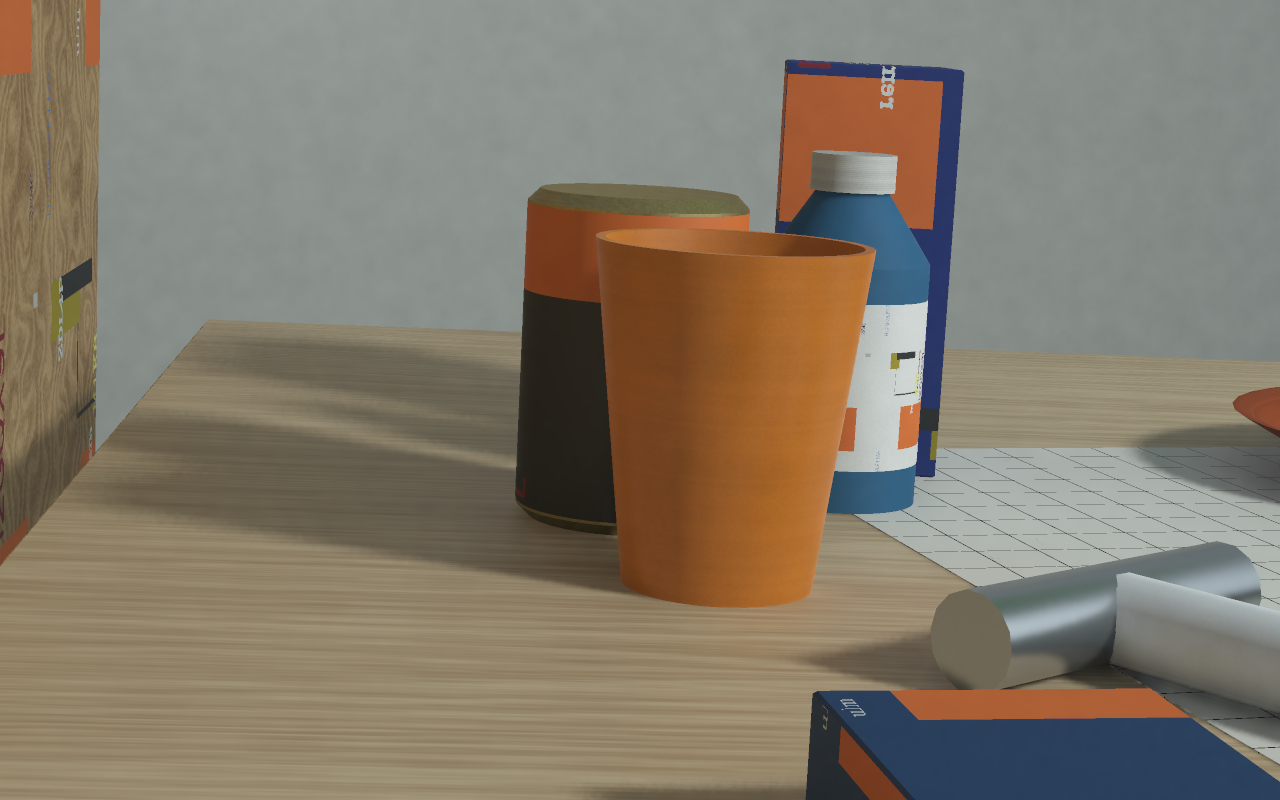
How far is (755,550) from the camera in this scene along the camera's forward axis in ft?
2.10

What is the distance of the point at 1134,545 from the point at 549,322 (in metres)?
0.21

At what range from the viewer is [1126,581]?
1.939ft

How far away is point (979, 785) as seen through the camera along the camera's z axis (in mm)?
405

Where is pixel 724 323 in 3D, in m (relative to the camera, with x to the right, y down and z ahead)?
(0.023, -0.021, 0.619)

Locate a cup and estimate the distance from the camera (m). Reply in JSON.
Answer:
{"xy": [726, 405], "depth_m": 0.626}

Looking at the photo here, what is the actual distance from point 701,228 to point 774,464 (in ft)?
0.36

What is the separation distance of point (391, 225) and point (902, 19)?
1.02 meters

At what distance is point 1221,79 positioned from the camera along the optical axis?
14.146 ft

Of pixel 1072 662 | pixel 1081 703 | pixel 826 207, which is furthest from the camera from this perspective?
pixel 826 207

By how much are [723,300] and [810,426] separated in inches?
1.86

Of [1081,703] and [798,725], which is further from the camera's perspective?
[798,725]

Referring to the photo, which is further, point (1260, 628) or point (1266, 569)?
point (1266, 569)

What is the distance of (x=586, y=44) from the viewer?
385.8 cm

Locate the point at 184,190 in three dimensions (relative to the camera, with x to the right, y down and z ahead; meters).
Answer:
(-0.749, -0.344, 3.663)

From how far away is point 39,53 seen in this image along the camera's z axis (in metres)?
1.00

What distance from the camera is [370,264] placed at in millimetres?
3793

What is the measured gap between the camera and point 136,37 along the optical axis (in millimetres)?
3595
